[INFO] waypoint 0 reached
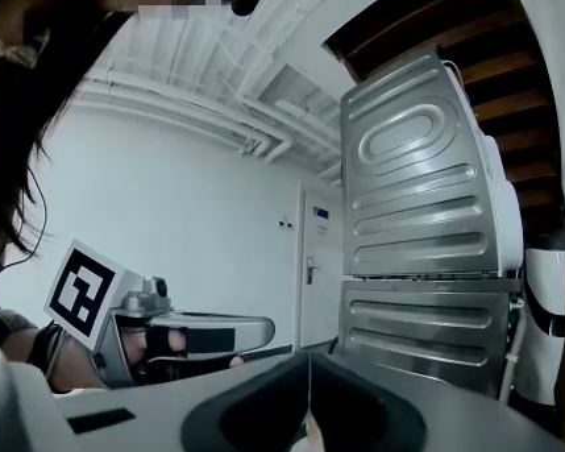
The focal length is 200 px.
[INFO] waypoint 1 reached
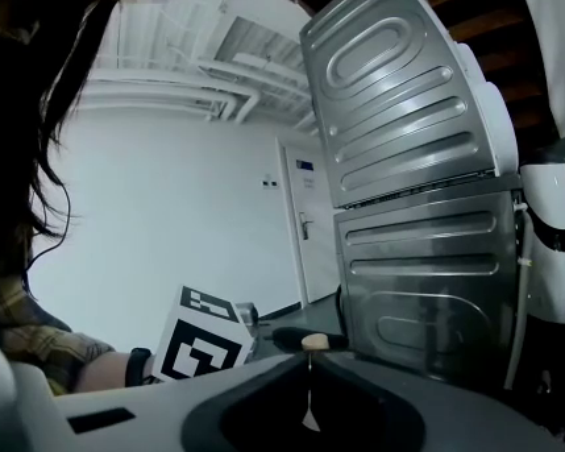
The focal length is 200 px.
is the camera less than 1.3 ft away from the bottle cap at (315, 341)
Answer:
yep
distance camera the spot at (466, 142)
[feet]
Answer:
1.0
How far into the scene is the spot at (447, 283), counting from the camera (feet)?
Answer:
1.2
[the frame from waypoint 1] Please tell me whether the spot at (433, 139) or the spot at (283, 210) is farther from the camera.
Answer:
spot at (283, 210)
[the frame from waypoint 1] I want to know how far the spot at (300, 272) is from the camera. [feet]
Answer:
7.2
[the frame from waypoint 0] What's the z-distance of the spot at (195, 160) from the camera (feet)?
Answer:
6.1
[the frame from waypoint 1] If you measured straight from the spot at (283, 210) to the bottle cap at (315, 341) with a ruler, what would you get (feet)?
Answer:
6.7
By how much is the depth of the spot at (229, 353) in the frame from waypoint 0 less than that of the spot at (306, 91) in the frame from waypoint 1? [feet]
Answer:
5.6
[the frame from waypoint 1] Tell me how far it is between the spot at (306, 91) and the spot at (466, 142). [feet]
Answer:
6.4
